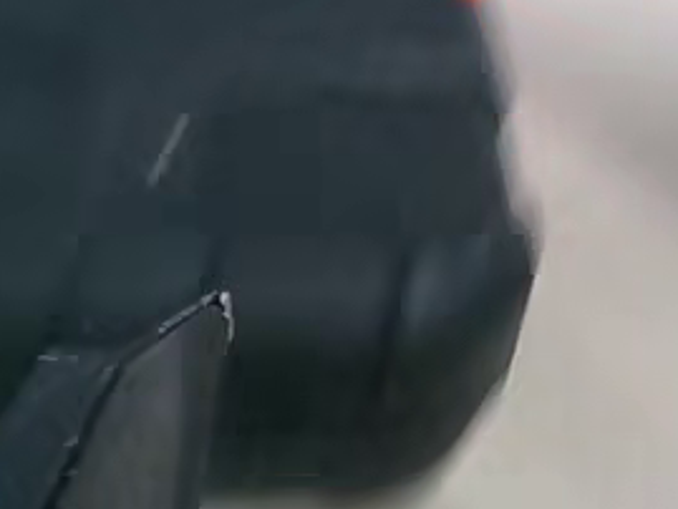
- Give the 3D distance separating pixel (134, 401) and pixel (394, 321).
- Approximately 7cm.
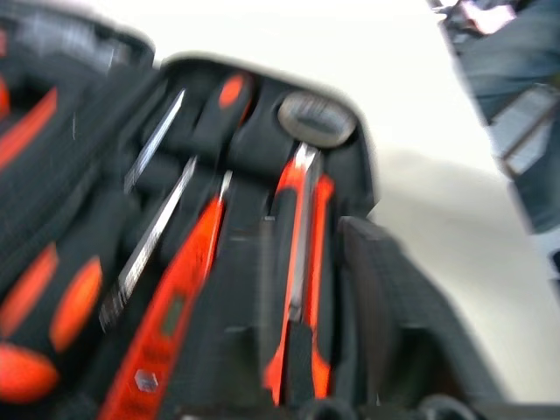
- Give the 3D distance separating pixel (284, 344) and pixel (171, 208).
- Approximately 7cm.
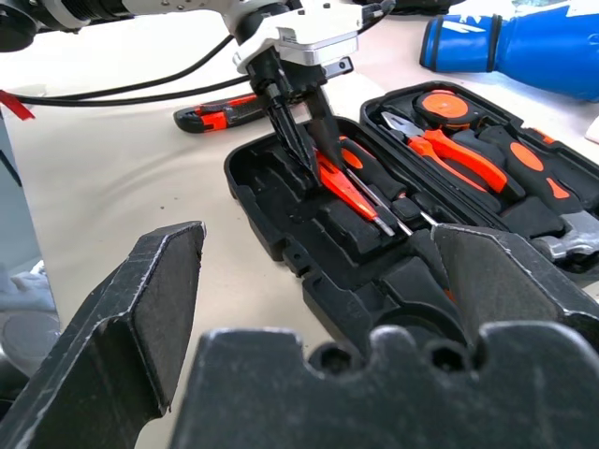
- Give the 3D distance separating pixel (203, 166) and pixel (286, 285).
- Approximately 15cm.
